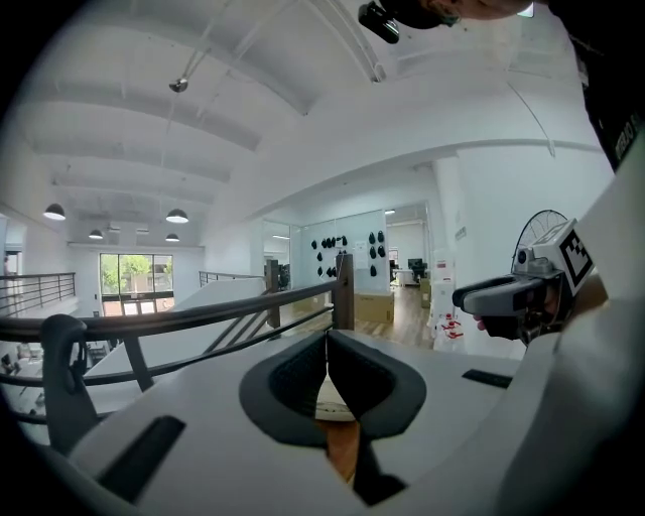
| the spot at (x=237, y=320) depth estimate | 6.2 ft |
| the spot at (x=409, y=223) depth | 18.7 ft |
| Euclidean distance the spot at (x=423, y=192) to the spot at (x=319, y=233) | 8.8 ft |
